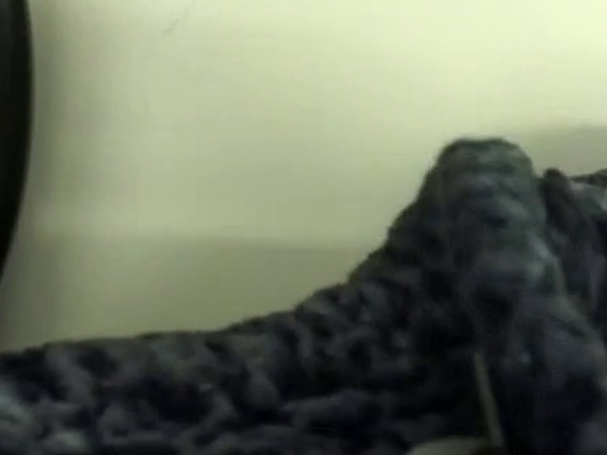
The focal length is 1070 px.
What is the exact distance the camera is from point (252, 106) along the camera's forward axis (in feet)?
0.856

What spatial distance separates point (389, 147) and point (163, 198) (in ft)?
0.184

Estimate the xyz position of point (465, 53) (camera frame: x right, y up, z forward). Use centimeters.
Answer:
(4.1, 4.4, 26.9)

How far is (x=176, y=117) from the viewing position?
0.847 ft

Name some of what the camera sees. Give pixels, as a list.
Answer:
- cloth (485, 198)

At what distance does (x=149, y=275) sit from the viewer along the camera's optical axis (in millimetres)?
253

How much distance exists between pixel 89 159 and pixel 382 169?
7.0cm

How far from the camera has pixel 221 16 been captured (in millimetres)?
263

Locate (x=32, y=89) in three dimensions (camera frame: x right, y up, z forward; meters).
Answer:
(-0.057, 0.029, 0.232)

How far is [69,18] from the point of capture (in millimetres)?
258

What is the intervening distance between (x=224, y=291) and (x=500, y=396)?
12.7cm

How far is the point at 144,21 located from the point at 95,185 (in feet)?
0.135

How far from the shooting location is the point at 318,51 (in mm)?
264

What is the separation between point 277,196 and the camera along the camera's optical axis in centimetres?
25.9

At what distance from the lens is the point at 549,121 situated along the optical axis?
270mm
